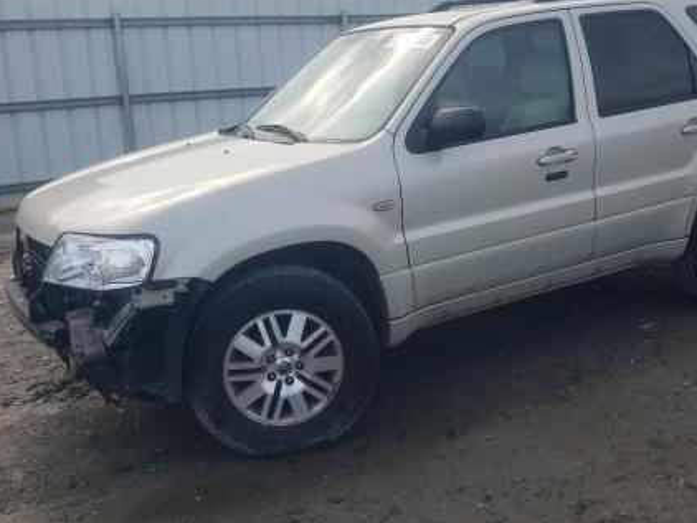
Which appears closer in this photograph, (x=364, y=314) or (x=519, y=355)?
(x=364, y=314)

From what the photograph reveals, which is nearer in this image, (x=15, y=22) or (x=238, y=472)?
(x=238, y=472)

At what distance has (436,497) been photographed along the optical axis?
11.3 feet

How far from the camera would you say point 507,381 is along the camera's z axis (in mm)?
4493

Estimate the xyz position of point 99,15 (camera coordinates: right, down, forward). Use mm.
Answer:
(-3228, -3207, 11225)

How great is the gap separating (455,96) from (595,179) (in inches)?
37.4

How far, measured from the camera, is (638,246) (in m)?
4.82

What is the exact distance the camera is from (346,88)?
4.52 meters

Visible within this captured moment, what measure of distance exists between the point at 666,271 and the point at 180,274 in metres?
3.87

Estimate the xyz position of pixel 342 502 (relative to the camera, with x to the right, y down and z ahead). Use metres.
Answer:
(-0.02, 0.96, 3.48)

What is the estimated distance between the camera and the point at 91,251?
3.60 meters

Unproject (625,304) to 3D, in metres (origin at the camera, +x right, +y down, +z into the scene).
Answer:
(1.82, 0.28, 5.51)

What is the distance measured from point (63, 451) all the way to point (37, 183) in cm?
807

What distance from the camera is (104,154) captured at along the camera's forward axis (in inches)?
458

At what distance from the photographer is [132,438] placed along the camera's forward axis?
166 inches

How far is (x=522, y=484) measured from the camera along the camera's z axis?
348 centimetres

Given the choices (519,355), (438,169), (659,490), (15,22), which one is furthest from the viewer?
(15,22)

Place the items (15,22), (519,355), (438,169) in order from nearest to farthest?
(438,169) → (519,355) → (15,22)

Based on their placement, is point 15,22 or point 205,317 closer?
point 205,317

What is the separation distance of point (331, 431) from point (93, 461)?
1102 millimetres

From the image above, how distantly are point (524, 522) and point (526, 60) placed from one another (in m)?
2.40

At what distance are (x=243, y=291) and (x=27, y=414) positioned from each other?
1672mm

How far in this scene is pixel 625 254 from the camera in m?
4.79
